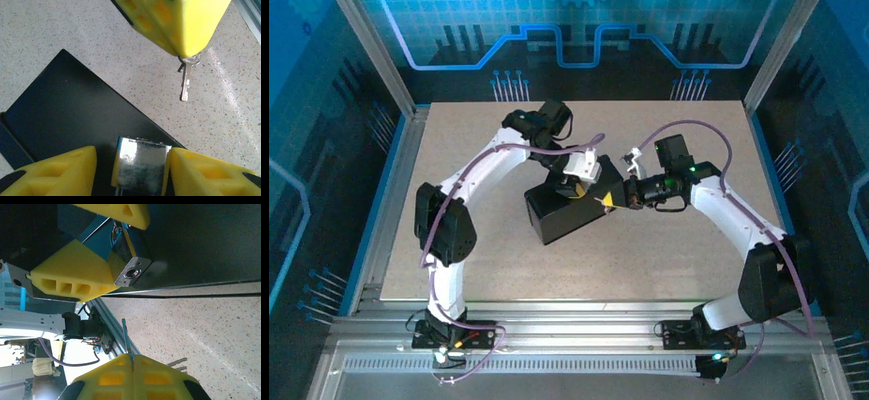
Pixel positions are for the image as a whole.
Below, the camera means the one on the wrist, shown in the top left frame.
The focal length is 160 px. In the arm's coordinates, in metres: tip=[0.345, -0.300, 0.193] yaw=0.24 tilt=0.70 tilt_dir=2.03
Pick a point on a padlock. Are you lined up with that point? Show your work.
Padlock: at (140, 167)
Going straight down, the gripper lands at: (132, 156)
Error right in the picture ≈ 0.006 m
Error up in the picture ≈ -0.005 m
Picture right, in the arm's axes = (cos(yaw), sin(yaw)) = (cos(0.24), sin(0.24)) = (0.971, 0.238)
Picture up, in the arm's axes = (-sin(yaw), cos(yaw)) = (-0.238, 0.971)
Move = error right · picture right + error up · picture up = 0.006 · (0.971, 0.238) + (-0.005) · (-0.238, 0.971) = (0.007, -0.003) m
Goal = tip + move = (0.345, -0.300) + (0.007, -0.003) = (0.352, -0.303) m
Distance to move = √(0.007² + (-0.003)²) = 0.008 m
Lined up (within 0.02 m)? 0.008 < 0.02, so yes
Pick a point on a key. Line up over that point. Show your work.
Key: at (185, 84)
Going straight down, the gripper lands at: (132, 156)
Error right in the picture ≈ 0.031 m
Error up in the picture ≈ 0.040 m
Picture right, in the arm's axes = (cos(yaw), sin(yaw)) = (cos(0.24), sin(0.24)) = (0.971, 0.238)
Picture up, in the arm's axes = (-sin(yaw), cos(yaw)) = (-0.238, 0.971)
Move = error right · picture right + error up · picture up = 0.031 · (0.971, 0.238) + 0.040 · (-0.238, 0.971) = (0.021, 0.046) m
Goal = tip + move = (0.345, -0.300) + (0.021, 0.046) = (0.366, -0.254) m
Distance to move = √(0.021² + 0.046²) = 0.051 m
Lined up before the move (within 0.02 m)? 0.051 ≥ 0.02, so no
